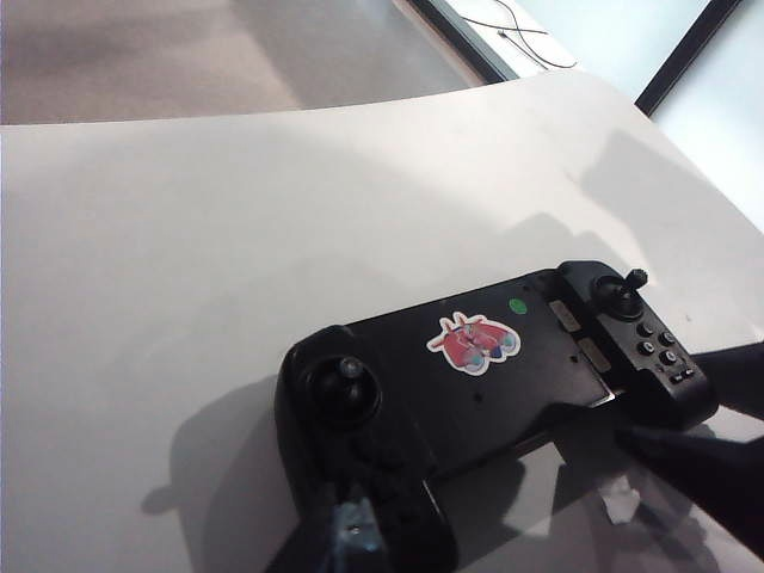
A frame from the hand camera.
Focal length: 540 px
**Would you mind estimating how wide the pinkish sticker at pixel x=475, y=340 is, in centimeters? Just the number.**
3.6

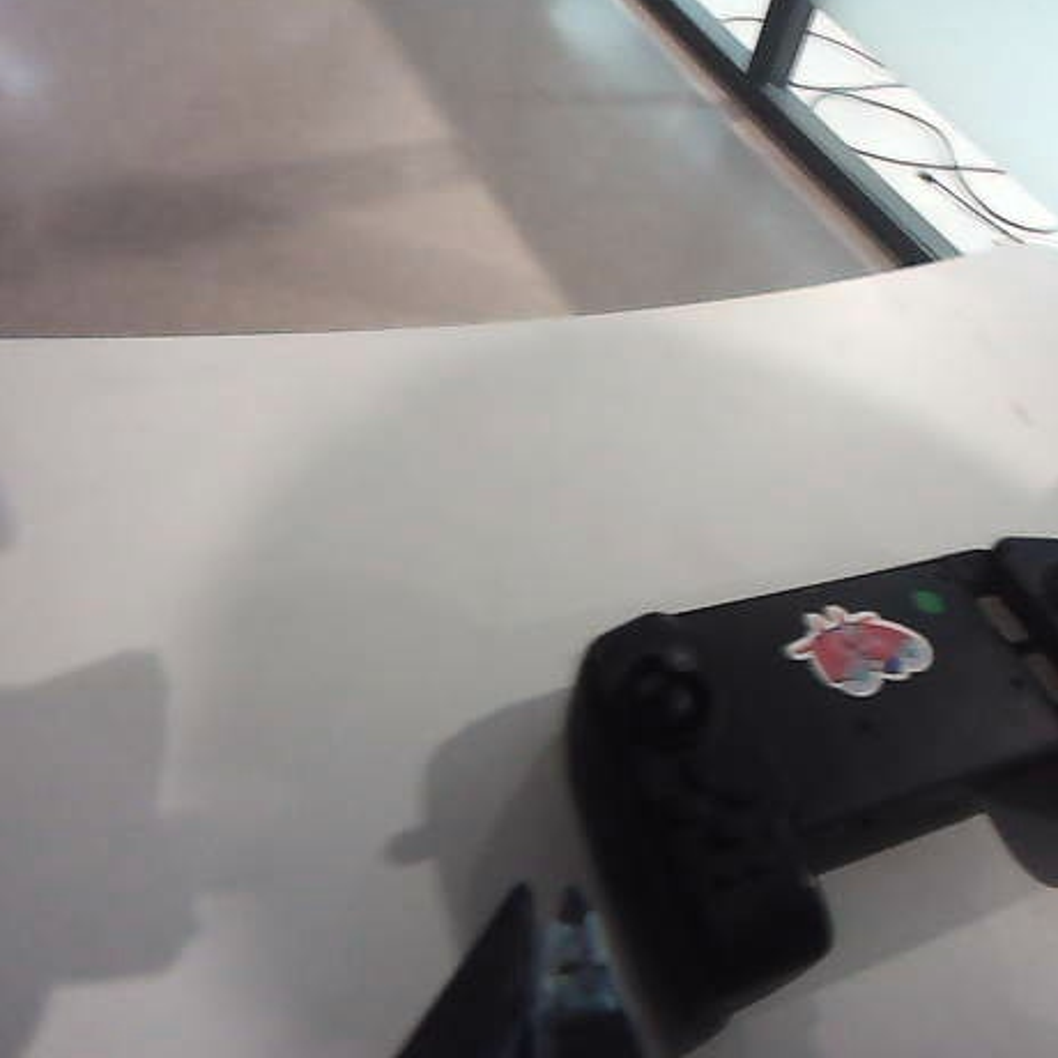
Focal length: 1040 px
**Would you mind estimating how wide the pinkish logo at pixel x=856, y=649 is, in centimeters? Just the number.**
3.7

